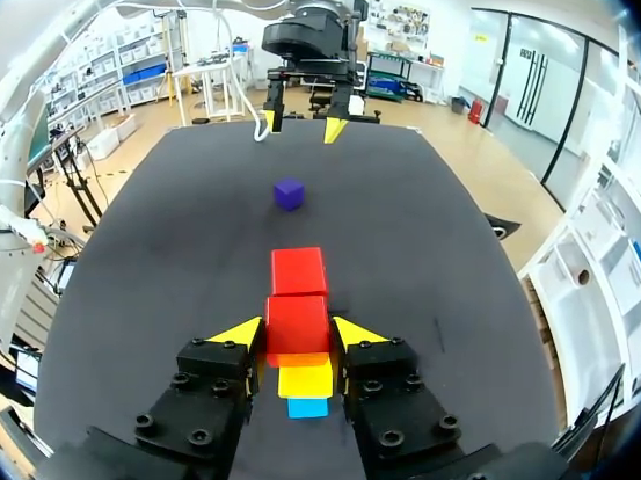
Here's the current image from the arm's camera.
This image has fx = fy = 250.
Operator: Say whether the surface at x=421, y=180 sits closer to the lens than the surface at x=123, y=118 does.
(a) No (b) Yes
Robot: (b)
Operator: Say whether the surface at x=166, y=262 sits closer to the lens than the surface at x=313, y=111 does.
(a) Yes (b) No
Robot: (a)
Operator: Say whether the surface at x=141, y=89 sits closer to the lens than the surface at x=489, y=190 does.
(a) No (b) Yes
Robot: (a)
